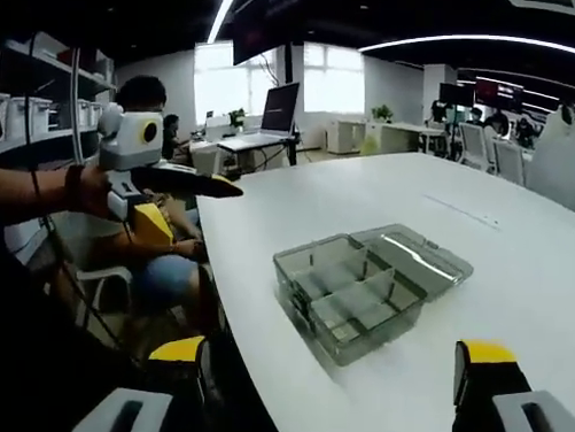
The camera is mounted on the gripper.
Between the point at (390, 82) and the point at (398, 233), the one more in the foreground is the point at (398, 233).
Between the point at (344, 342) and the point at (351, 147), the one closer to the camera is the point at (344, 342).
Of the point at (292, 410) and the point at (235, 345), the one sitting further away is the point at (235, 345).
